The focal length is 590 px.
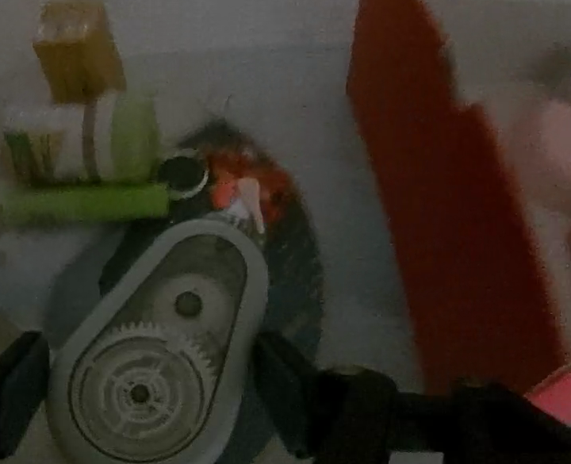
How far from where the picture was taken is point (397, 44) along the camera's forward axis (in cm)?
24.3

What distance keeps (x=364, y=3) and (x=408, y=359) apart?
0.551 feet

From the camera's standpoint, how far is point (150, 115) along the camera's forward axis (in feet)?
0.877

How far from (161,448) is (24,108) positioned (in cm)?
19.7

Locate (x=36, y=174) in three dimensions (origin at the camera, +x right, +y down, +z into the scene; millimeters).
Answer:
(-118, -28, 265)

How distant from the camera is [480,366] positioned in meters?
0.193

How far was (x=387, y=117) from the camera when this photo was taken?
270mm

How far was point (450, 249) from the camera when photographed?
21.7 centimetres

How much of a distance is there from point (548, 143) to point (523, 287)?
0.513 ft

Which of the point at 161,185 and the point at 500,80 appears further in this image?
the point at 500,80

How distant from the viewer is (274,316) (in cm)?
26.0

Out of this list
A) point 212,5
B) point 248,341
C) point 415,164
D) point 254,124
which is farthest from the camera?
point 212,5

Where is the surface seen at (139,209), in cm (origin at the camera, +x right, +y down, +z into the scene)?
(-6.8, -1.0, 26.9)

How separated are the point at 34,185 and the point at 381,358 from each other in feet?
0.606

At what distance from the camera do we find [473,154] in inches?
7.51

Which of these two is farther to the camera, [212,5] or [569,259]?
[212,5]

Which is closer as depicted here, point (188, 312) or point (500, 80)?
point (188, 312)

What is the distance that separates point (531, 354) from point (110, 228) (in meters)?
0.200

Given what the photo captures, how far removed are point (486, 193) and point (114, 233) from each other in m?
0.174

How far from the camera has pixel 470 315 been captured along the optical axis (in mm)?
201

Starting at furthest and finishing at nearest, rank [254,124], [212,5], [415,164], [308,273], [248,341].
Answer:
[212,5], [254,124], [308,273], [415,164], [248,341]

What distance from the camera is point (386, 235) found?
286 millimetres

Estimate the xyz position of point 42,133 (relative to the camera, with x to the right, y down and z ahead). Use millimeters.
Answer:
(-111, -46, 254)
